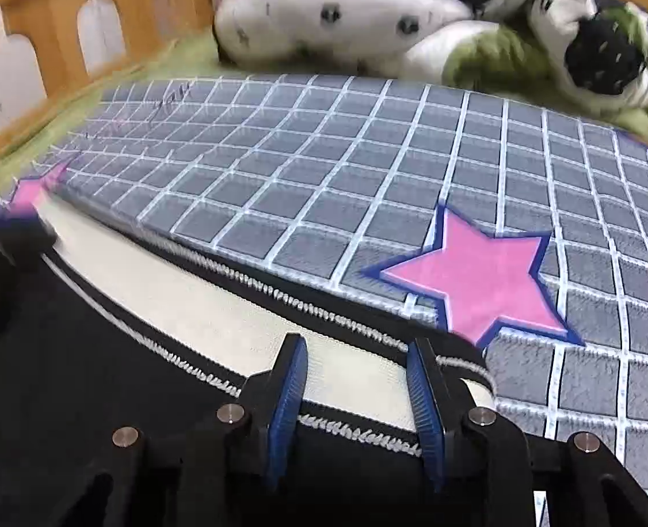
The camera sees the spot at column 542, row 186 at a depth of 9.2 in.
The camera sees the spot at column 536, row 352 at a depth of 5.8 in.
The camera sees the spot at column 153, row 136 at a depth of 14.0 in.
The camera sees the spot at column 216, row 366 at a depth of 5.3 in.
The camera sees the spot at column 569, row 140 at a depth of 10.4 in.
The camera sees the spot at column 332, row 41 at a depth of 14.9 in.
